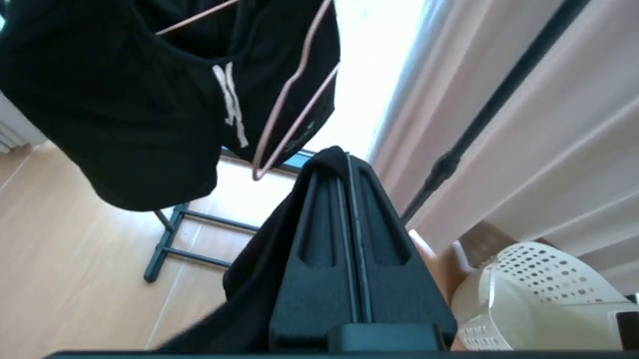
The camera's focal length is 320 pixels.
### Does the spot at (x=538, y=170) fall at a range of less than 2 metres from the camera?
yes

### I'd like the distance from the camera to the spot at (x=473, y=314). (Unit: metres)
1.013

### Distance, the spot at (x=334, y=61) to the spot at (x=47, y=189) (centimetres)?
136.4

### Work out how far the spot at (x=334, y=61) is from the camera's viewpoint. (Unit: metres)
0.605

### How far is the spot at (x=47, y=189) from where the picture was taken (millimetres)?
1316

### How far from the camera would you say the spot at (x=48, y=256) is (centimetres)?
117.9

